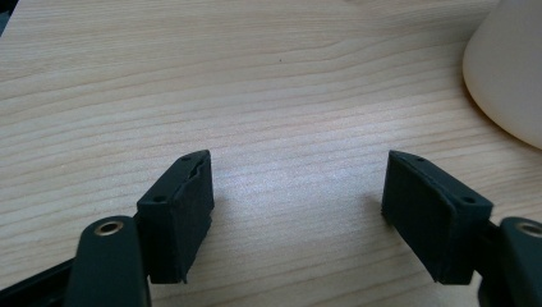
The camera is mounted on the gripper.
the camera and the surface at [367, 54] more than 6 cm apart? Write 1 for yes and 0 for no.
1
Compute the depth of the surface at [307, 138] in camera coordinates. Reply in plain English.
Its depth is about 12.2 cm.
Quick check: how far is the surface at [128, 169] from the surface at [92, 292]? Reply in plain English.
About 7.7 cm apart.
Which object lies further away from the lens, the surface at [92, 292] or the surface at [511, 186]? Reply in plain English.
Probably the surface at [511, 186].
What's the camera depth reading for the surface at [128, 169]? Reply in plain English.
The surface at [128, 169] sits about 11.4 cm away.
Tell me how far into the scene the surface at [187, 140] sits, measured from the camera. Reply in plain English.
The camera is 12.2 cm from the surface at [187, 140].
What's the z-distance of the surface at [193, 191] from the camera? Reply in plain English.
Roughly 7.5 cm.
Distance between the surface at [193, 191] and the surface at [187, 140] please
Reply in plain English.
Looks like 5.2 cm.
